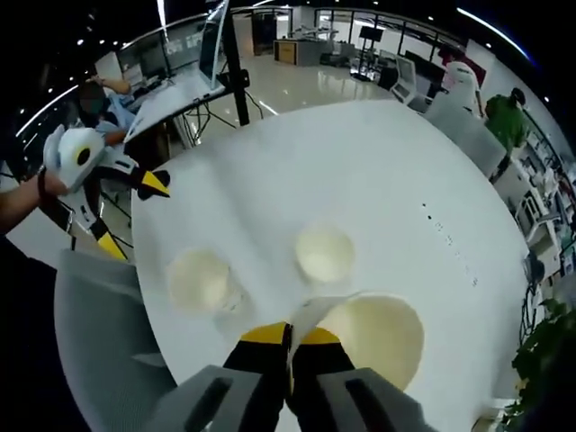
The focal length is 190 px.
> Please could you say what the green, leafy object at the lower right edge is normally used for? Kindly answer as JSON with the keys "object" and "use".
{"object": "leafy plant", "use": "decorating a room"}
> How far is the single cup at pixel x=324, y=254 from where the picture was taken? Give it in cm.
21.8 cm
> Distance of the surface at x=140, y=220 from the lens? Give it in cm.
32.9 cm
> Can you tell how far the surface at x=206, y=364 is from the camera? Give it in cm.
21.2 cm
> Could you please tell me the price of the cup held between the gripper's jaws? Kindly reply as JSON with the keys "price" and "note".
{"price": null, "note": "The price can't be told from the photo."}
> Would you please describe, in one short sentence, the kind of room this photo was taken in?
It looks like an indoor office or workspace with desks and chairs.
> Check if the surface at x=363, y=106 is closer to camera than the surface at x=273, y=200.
no
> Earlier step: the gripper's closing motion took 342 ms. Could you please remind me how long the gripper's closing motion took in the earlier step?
It took 342 ms.
